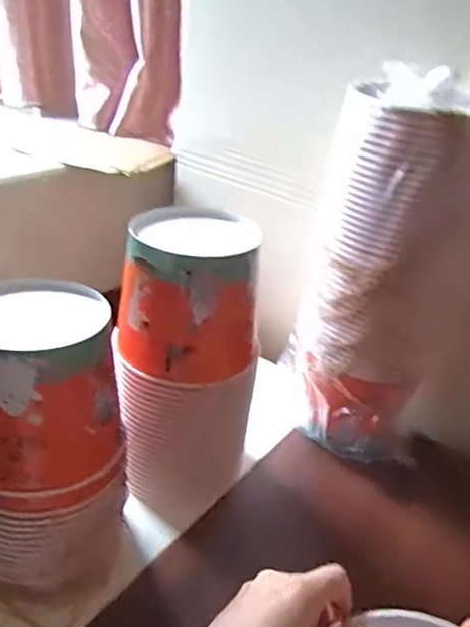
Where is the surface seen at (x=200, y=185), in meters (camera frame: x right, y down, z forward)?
(-0.067, -0.227, 1.033)

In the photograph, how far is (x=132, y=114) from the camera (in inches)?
47.38

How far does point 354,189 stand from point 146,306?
0.836ft

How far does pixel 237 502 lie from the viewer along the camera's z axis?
80.7cm

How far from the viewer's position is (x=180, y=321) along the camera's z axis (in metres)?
0.538

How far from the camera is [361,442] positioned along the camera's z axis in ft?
2.333

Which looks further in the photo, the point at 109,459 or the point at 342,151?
the point at 342,151

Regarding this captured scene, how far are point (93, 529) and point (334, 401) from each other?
336 mm

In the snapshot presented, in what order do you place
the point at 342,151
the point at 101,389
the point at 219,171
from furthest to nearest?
the point at 219,171 → the point at 342,151 → the point at 101,389

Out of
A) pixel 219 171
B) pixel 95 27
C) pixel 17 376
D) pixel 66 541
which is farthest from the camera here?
pixel 95 27

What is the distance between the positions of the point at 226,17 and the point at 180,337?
24.12 inches

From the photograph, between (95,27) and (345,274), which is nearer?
(345,274)

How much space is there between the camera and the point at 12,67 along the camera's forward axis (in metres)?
1.372

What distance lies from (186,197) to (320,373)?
479mm

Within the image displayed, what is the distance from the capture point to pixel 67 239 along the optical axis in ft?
3.572

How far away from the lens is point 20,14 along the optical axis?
132.4cm

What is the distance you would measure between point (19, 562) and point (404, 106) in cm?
56.1

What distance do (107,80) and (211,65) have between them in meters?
0.365

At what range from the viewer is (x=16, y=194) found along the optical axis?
93.1 centimetres

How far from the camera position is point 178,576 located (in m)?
0.791

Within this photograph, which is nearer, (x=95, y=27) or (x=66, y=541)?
(x=66, y=541)

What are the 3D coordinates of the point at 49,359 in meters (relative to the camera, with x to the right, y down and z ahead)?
(-0.145, 0.037, 0.425)

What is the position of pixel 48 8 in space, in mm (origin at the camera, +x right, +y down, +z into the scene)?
(-451, -724, 1371)
